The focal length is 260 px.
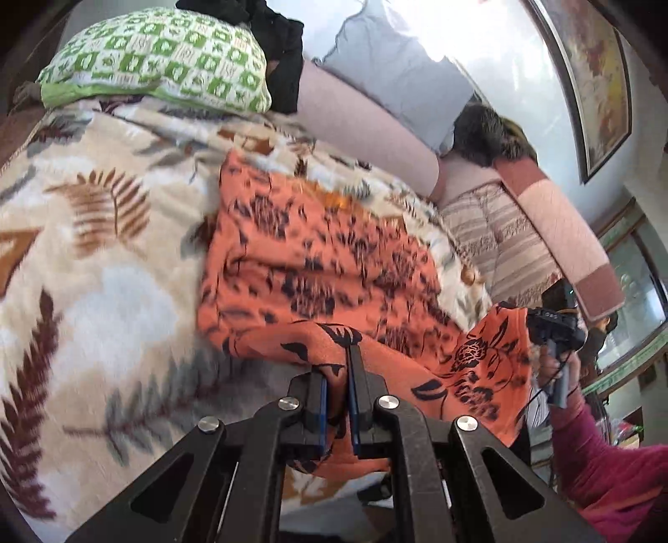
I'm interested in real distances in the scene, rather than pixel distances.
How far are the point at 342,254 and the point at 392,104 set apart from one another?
67.9 cm

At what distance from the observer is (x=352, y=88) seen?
60.9 cm

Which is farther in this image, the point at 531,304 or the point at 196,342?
the point at 531,304

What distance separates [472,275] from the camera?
29.69 inches

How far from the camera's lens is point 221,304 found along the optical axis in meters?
0.217

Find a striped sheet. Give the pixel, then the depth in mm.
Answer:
(500, 234), 810 mm

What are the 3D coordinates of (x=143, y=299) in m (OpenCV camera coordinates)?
(-0.161, 0.011, 0.174)

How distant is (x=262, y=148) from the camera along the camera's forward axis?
0.430 metres

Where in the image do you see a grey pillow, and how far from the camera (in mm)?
(397, 79), 614 mm

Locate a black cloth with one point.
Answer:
[275,50]

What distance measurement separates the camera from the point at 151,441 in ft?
0.418

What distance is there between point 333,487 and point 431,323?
342 mm

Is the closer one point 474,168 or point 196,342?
point 196,342

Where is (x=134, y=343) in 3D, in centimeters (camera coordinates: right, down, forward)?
(-15.9, 4.5, 15.5)

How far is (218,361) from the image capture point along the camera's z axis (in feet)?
0.646

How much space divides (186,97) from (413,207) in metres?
0.721

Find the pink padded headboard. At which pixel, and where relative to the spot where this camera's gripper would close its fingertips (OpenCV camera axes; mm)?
[367, 125], offset (101, -509, 507)

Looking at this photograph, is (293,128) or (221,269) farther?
(293,128)

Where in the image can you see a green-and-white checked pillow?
[159, 62]

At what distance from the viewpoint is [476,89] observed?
74.1 cm

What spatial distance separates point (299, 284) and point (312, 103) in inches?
20.94

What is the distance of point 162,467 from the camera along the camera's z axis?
0.146 feet
